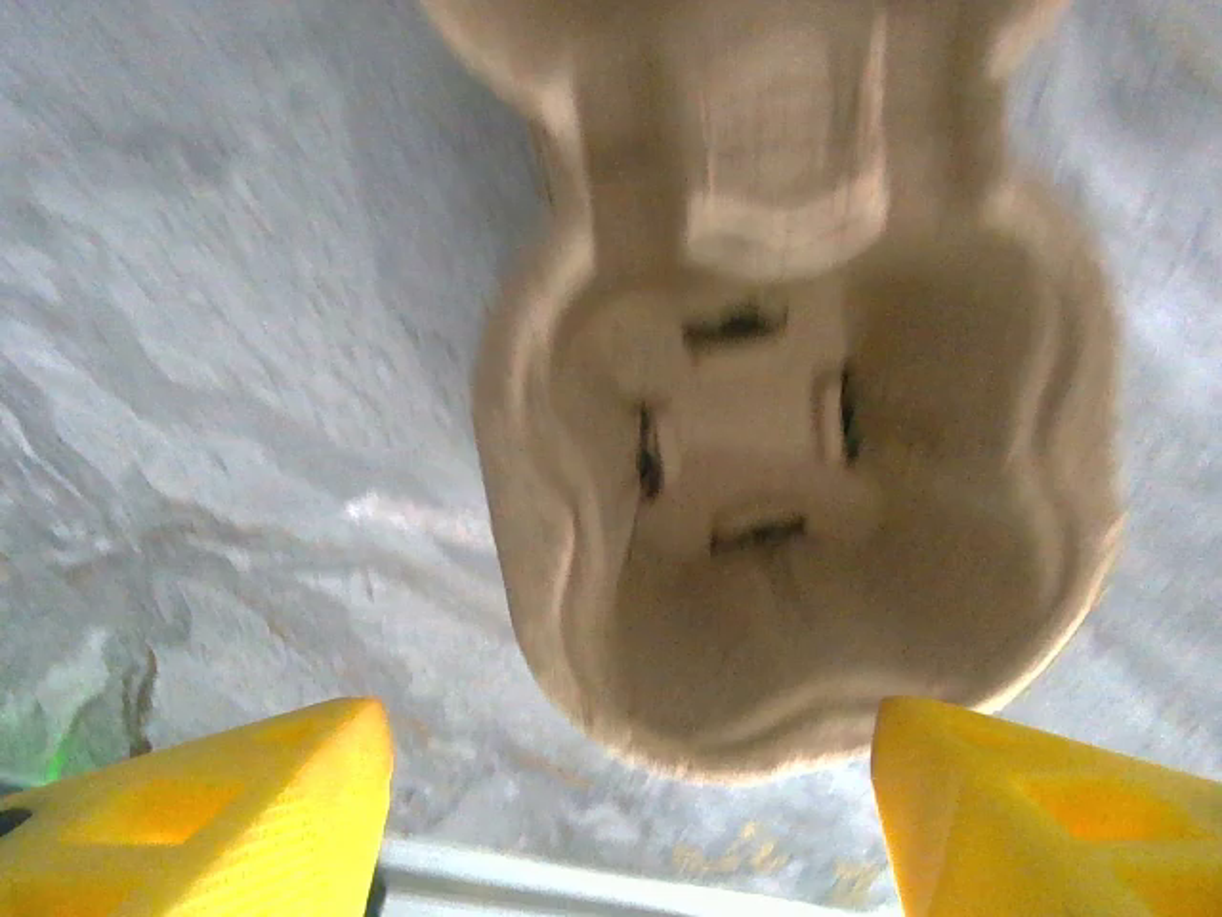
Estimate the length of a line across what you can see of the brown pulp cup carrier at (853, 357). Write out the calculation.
True span ≈ 10.4 cm
Edges: (475, 402), (1114, 327)
Span in pixels = √((1114 − 475)² + (402 − 327)²) = 643 px
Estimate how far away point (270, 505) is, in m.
0.180
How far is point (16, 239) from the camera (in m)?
0.158
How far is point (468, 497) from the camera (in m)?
0.186
